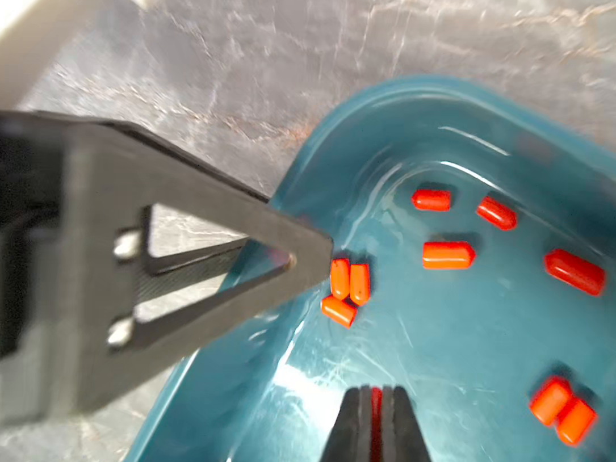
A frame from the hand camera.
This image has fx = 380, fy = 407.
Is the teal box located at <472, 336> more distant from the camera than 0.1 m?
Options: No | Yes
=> Yes
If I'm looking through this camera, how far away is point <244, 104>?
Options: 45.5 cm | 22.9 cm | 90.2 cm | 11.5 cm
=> 22.9 cm
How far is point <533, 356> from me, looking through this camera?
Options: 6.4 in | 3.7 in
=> 6.4 in
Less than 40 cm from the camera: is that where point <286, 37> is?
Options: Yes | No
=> Yes
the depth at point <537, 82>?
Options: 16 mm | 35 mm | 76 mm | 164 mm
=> 164 mm
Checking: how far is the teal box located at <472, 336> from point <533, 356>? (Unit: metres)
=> 0.027 m
